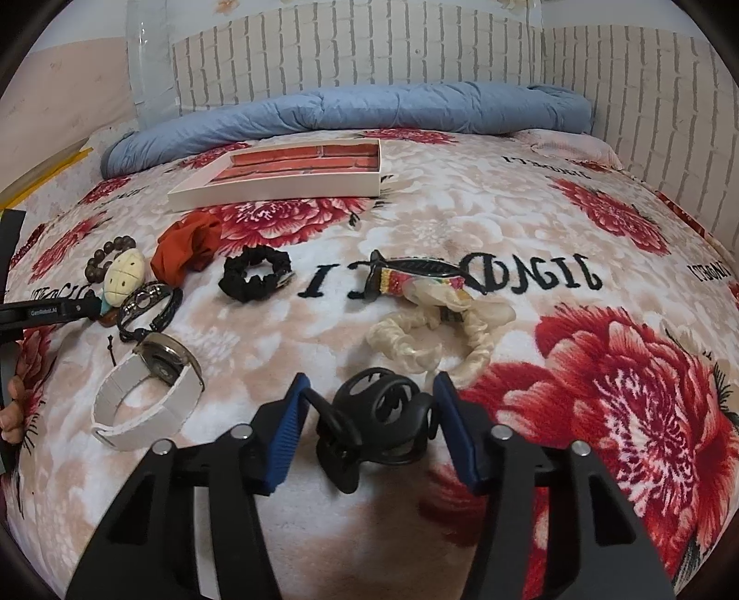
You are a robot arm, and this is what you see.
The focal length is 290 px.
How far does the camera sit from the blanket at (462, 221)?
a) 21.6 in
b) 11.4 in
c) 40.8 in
b
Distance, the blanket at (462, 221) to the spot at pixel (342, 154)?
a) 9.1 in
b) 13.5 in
b
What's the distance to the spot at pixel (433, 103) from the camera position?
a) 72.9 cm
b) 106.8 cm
a
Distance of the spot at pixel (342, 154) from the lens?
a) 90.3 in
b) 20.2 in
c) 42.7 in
b
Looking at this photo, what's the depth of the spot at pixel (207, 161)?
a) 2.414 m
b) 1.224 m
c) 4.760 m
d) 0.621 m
d
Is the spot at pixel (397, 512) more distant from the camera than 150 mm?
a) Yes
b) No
b
